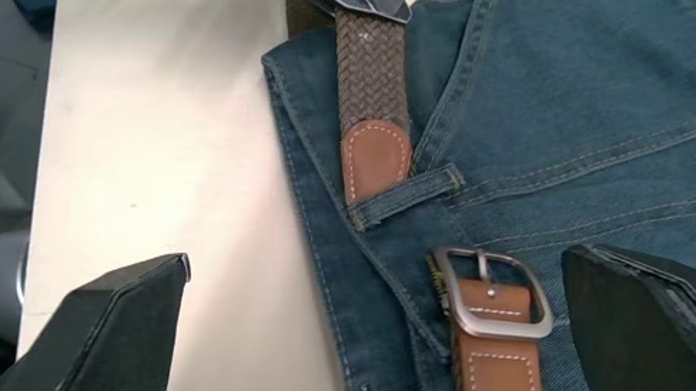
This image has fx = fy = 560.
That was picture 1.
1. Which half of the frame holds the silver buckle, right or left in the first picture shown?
Right.
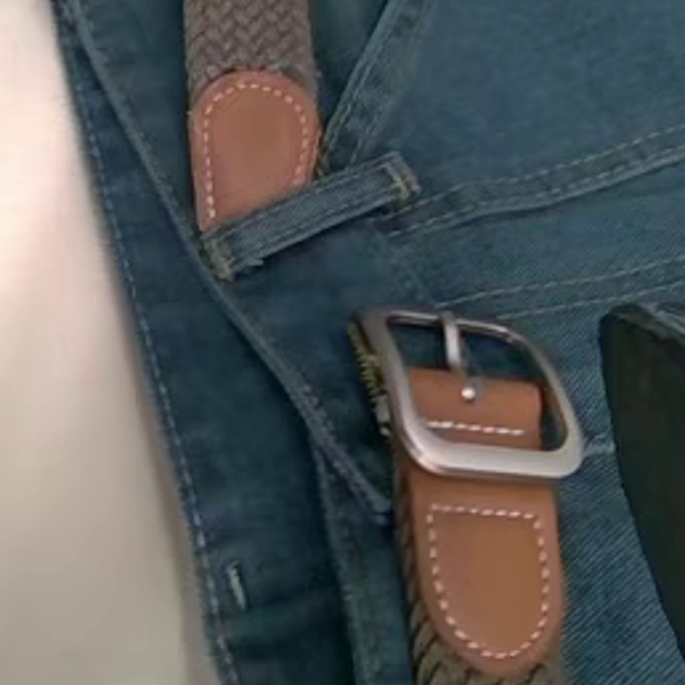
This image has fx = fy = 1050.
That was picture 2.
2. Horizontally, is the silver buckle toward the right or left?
Right.
